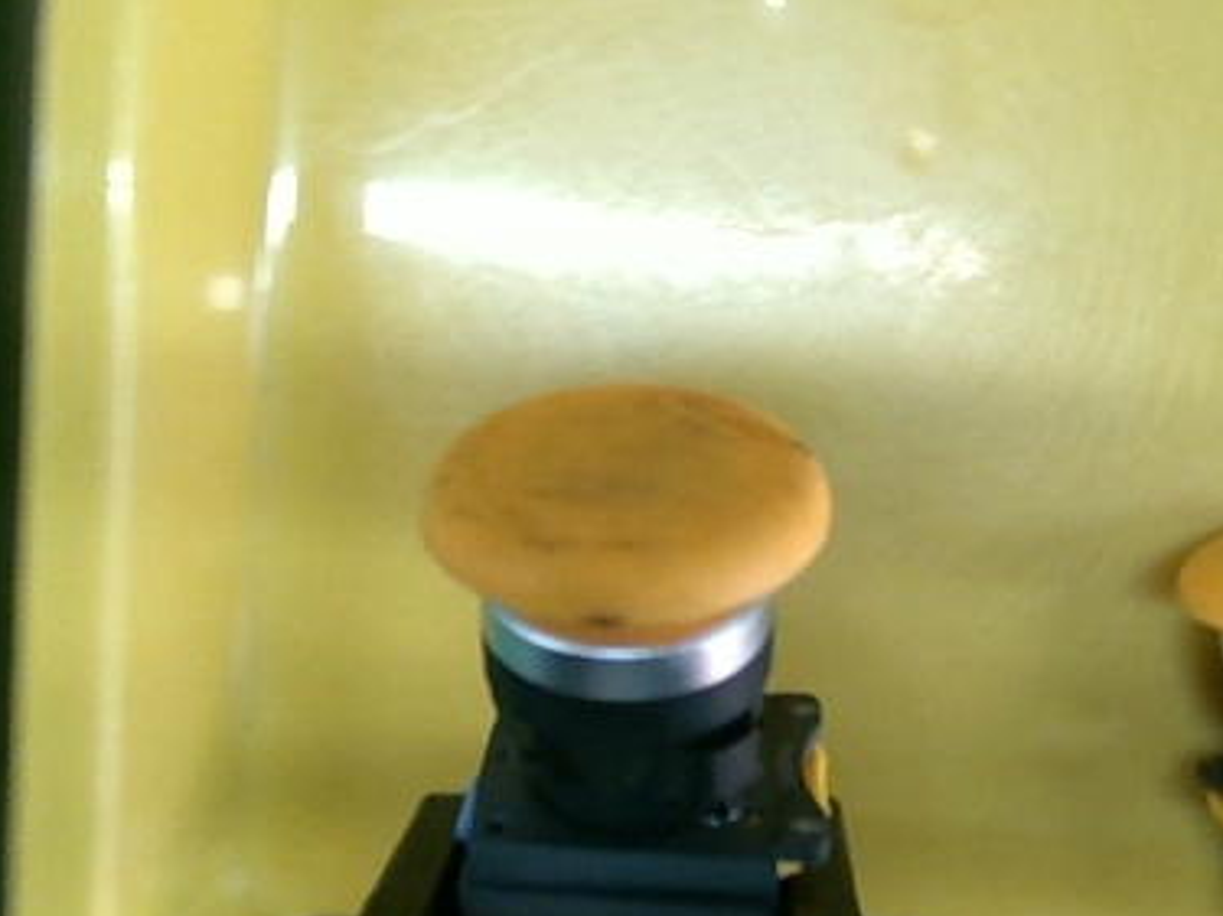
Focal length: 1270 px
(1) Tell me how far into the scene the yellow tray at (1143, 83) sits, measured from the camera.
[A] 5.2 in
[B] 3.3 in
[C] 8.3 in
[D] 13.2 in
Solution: [C]
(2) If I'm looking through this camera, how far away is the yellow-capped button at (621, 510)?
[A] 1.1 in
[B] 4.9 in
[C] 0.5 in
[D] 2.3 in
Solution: [B]
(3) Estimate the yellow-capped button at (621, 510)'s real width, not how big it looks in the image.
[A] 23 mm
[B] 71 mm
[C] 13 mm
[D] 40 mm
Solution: [D]
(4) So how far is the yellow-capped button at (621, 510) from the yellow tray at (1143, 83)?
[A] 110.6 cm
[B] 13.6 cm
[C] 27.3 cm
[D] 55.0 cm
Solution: [B]
